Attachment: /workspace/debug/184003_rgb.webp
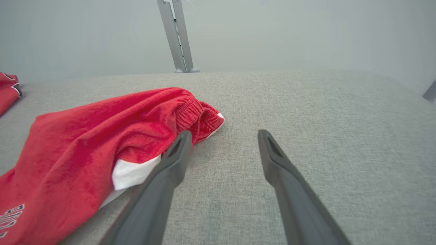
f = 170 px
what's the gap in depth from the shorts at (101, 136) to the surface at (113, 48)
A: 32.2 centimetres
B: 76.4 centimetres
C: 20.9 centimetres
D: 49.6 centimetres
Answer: D: 49.6 centimetres
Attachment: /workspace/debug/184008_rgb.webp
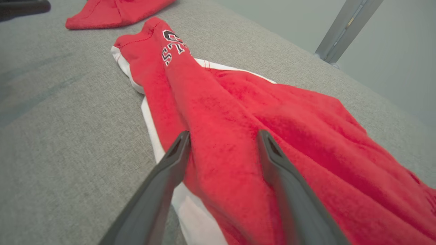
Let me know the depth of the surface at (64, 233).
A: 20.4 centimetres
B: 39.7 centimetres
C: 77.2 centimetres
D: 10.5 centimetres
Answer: D: 10.5 centimetres
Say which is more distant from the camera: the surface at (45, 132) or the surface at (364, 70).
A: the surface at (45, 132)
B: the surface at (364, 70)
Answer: B: the surface at (364, 70)
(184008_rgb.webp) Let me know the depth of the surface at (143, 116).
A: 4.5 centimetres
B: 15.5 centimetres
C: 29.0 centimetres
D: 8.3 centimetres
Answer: B: 15.5 centimetres
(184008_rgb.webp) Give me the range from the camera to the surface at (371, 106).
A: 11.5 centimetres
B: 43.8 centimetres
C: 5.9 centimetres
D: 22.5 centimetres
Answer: D: 22.5 centimetres
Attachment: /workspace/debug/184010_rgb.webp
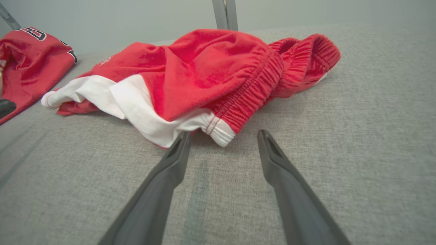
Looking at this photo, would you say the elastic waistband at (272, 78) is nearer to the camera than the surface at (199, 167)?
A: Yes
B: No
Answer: A: Yes
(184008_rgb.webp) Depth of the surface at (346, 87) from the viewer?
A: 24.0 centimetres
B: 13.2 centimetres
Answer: A: 24.0 centimetres
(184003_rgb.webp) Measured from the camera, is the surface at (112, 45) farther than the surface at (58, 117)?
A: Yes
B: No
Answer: A: Yes
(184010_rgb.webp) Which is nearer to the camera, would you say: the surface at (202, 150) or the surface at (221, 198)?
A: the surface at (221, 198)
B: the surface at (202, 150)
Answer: A: the surface at (221, 198)
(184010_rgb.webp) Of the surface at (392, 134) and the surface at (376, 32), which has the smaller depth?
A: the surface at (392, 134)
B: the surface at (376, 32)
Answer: A: the surface at (392, 134)
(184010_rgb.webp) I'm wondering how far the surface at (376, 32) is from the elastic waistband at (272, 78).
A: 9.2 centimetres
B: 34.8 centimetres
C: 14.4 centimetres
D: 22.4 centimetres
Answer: D: 22.4 centimetres
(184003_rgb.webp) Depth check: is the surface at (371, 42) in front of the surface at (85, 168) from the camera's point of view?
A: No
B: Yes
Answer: A: No
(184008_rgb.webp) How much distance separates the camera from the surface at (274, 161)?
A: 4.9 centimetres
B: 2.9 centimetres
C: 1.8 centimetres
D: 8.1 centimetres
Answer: D: 8.1 centimetres
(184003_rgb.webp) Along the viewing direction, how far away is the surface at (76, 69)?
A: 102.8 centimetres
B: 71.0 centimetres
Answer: B: 71.0 centimetres
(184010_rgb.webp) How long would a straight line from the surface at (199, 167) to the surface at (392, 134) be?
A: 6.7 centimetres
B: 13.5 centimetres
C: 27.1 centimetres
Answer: B: 13.5 centimetres
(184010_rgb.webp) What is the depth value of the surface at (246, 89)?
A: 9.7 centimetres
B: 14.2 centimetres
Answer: A: 9.7 centimetres
